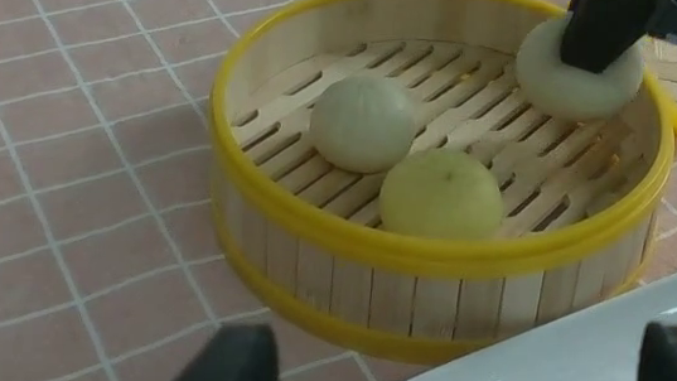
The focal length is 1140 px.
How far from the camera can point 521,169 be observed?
1.843 feet

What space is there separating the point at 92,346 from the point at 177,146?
138mm

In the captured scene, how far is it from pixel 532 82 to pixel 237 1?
0.783 feet

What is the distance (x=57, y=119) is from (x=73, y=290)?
130mm

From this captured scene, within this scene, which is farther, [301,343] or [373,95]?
[373,95]

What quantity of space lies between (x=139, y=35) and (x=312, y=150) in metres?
0.174

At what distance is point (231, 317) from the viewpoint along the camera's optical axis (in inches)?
20.27

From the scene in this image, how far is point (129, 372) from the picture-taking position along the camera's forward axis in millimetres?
489

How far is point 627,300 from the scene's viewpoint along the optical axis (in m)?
0.505

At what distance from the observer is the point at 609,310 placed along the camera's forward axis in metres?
0.501

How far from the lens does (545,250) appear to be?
0.467 metres

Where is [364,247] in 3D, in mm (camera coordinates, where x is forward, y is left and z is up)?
(467, -11, -23)

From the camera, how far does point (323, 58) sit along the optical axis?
2.046 feet

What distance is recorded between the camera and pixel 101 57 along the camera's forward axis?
2.179 feet

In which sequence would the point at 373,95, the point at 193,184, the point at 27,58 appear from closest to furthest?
the point at 373,95 < the point at 193,184 < the point at 27,58

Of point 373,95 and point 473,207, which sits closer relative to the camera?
point 473,207

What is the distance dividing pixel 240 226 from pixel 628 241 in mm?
172

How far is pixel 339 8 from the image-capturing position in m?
0.619

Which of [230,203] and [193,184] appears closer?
[230,203]

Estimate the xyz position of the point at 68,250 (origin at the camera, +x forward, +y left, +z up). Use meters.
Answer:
(0.544, 0.125, -0.027)

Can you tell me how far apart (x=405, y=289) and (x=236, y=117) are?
154 millimetres

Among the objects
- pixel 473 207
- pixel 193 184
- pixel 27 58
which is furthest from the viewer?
pixel 27 58

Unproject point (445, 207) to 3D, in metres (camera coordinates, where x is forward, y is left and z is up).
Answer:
(0.488, -0.046, -0.007)
